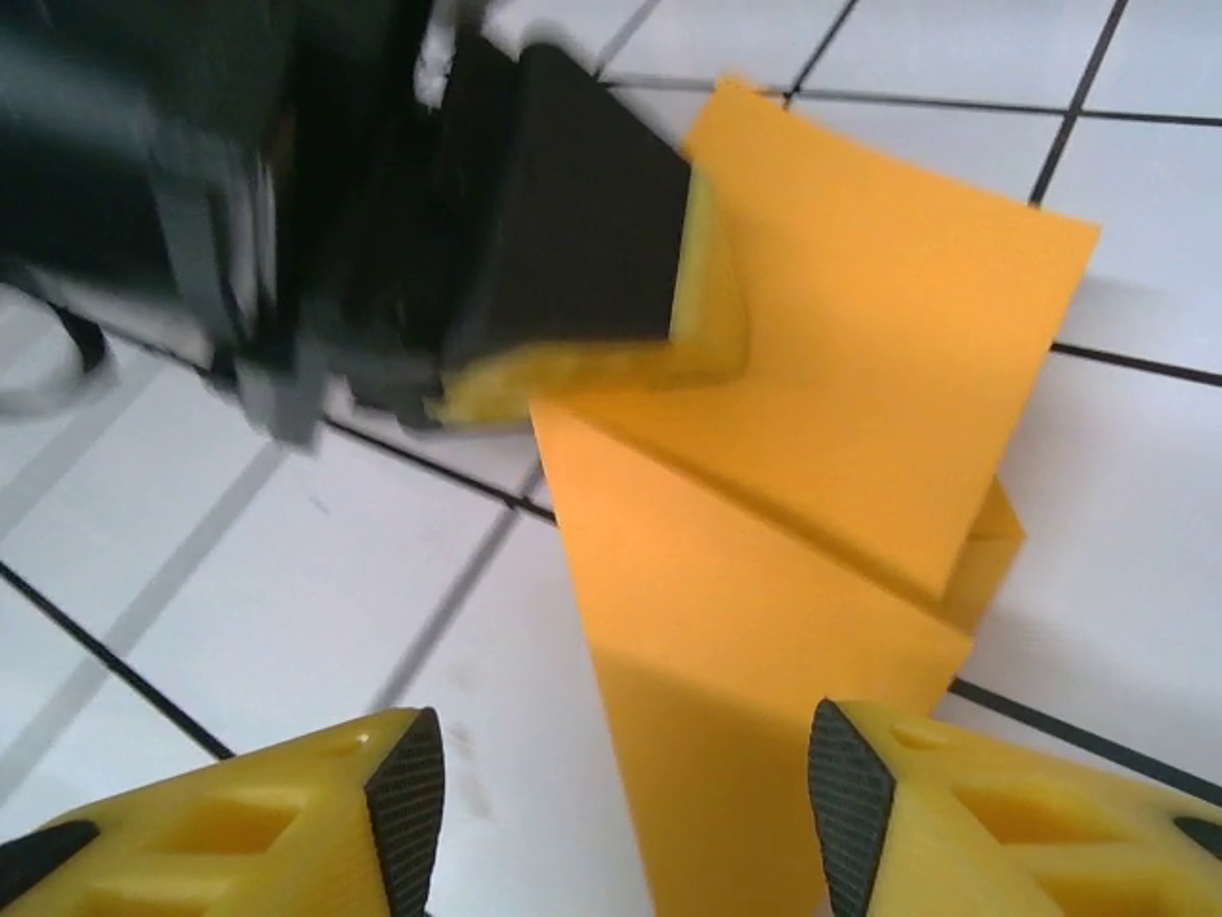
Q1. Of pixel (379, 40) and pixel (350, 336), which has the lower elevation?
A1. Pixel (350, 336) is lower.

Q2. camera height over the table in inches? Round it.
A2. It's 7 in up.

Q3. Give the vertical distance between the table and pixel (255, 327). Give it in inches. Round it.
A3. Its height is 4 in.

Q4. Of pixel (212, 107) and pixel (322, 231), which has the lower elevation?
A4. It's pixel (322, 231).

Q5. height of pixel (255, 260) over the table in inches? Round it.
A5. Its height is 5 in.

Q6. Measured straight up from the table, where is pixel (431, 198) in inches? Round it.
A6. It's 4 in up.

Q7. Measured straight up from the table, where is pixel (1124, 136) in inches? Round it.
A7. Its height is 0 in.

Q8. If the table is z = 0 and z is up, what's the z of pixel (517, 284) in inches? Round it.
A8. It's 4 in up.

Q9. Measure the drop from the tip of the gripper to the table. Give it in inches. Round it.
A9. The drop is 3 in.

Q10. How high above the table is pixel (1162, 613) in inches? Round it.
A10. It's 0 in up.

